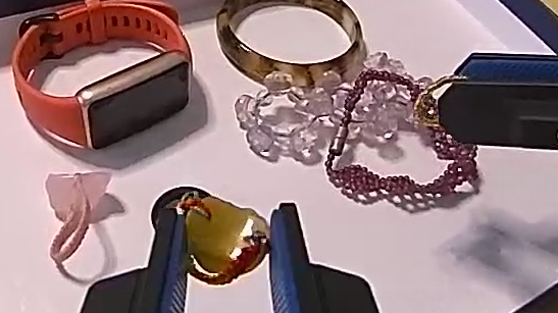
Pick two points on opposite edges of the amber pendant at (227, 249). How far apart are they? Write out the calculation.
Physical size ≈ 1.7 cm
Edge pixels: (219, 199), (233, 279)
Size in the image = √((233 − 219)² + (279 − 199)²) = 81 px
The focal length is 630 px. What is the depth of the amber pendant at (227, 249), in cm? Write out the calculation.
Distance = focal length × physical size / size in the image = 630 × 1.7 / 81 = 13.2 cm
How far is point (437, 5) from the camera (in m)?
0.298
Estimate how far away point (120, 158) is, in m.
0.212
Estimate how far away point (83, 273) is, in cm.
17.9
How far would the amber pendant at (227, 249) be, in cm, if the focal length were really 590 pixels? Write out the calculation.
Distance = focal length × physical size / size in the image = 590 × 1.7 / 81 = 12.4 cm
